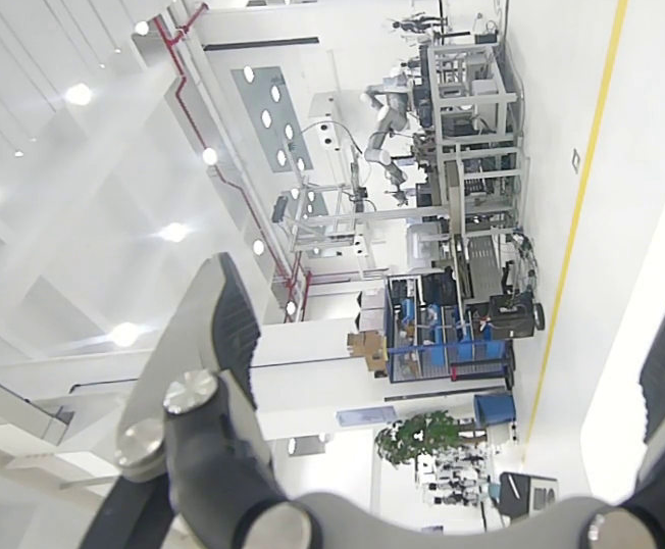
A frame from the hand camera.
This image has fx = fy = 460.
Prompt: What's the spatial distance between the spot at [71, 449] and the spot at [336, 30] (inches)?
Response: 215.4

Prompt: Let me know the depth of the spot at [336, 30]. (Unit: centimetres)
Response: 592.0

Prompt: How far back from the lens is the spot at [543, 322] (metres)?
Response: 3.826

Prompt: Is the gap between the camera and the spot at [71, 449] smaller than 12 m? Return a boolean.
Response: true

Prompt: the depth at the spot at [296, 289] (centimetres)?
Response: 721.5

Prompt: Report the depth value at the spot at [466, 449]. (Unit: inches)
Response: 239.1

